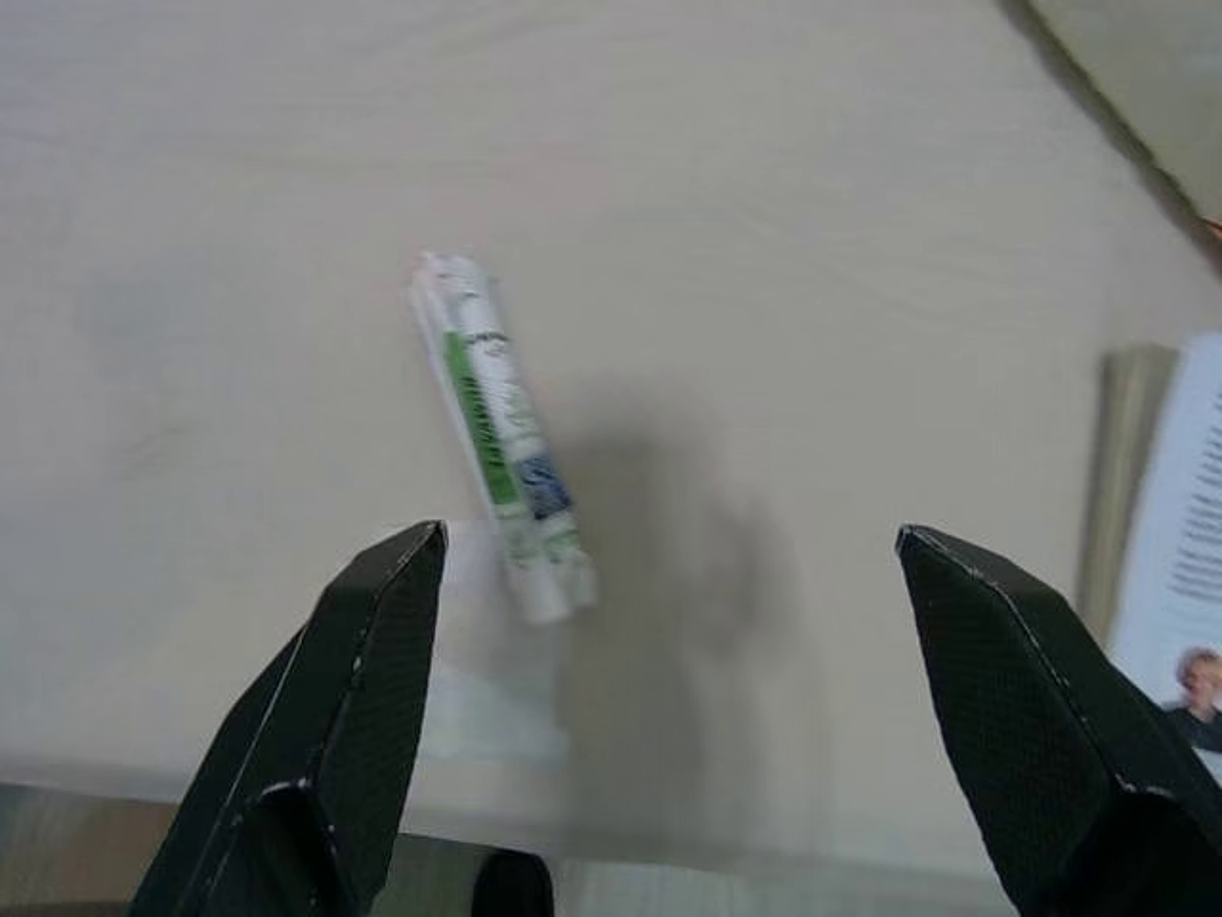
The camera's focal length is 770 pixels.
[request] If the camera image were flipped horizontally, on which side of the booklet would the tube appear, right or left?
[reply] right
[request] If a robot correctly reported which side of the booklet the tube is on, what did it report, right or left?
[reply] left
